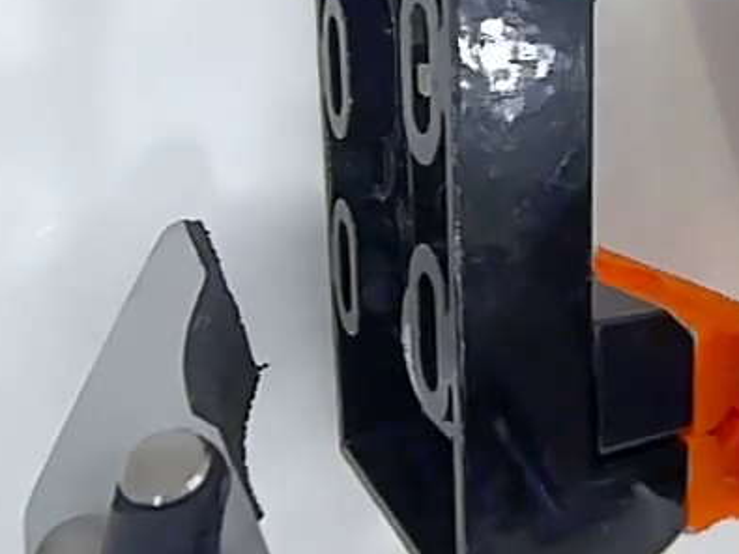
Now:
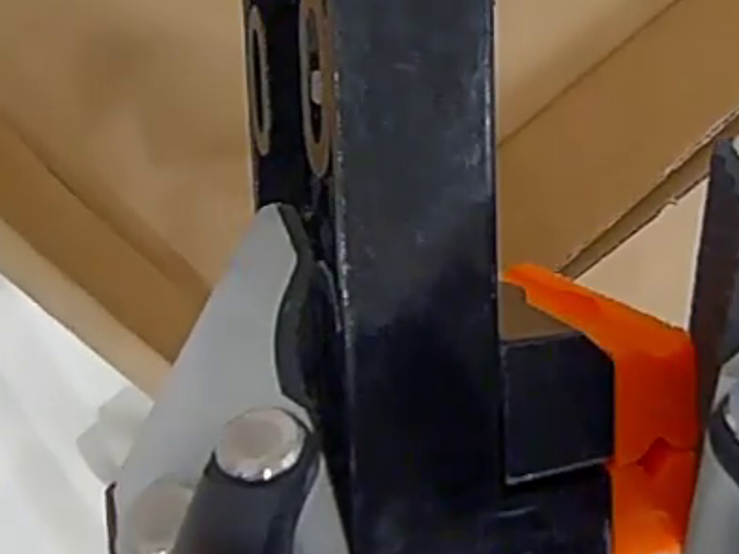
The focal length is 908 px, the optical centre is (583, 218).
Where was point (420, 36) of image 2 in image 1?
moved
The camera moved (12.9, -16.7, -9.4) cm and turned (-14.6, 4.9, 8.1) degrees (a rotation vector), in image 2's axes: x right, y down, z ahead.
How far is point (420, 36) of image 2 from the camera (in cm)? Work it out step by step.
In image 1: it moved, so can't triangulate
Depth by eye ~ 9.8 cm
